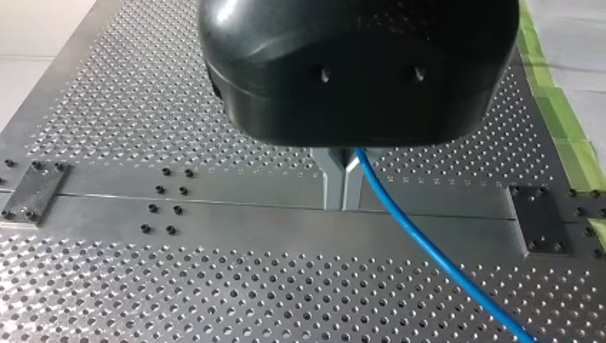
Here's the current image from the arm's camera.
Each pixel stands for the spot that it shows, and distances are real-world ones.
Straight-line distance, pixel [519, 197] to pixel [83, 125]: 606 millimeters.
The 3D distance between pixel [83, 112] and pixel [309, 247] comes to 408 millimeters.
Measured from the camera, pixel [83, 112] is 649 millimeters away.
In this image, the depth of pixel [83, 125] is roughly 631 millimeters.
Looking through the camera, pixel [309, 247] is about 505 millimeters away.
